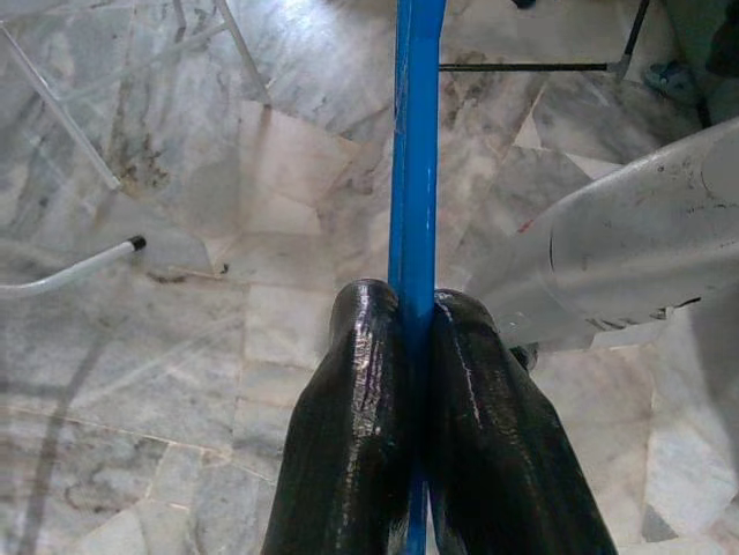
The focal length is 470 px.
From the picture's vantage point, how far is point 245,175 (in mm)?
1026

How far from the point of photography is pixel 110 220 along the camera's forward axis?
3.183 ft

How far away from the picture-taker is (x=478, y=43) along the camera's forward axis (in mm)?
1231

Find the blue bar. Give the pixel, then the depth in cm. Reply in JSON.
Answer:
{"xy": [412, 174], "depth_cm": 8.6}

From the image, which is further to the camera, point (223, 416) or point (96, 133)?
point (96, 133)

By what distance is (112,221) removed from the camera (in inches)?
38.14

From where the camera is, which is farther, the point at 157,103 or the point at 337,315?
the point at 157,103

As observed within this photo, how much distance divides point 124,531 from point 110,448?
130 millimetres

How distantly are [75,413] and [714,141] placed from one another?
3.035 feet

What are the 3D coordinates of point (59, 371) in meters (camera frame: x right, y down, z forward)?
(-0.552, 0.167, 0.827)

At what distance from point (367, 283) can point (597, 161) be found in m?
1.119

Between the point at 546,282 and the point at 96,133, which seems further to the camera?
the point at 96,133

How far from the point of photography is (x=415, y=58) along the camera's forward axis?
0.275ft

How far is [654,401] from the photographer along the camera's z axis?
832 millimetres

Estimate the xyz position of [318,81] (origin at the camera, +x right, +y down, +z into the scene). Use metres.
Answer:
(-0.136, -0.483, 1.164)

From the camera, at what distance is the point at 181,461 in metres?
0.763

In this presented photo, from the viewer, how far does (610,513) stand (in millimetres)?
757

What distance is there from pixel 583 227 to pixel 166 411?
2.452ft
